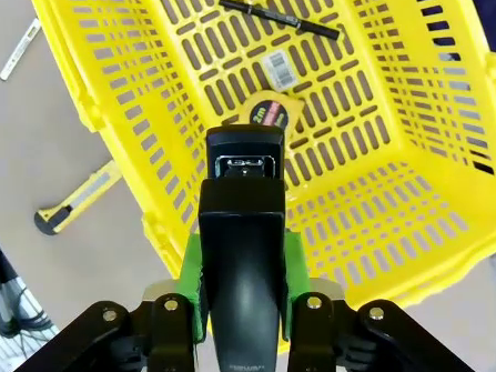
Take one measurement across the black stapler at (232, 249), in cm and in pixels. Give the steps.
Real size ≈ 2.5 cm
Endpoints: (201, 251), (285, 248)
Apparent size = √((285 - 201)² + (251 - 248)²) = 84 px
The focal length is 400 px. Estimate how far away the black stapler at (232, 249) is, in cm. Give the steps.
Distance = focal length × real size / apparent size = 400 × 2.5 / 84 = 11.9 cm
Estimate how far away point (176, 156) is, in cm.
32.0
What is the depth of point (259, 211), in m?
0.109
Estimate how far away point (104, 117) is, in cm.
24.2
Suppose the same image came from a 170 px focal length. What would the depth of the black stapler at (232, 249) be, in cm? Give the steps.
Distance = focal length × real size / apparent size = 170 × 2.5 / 84 = 5.1 cm
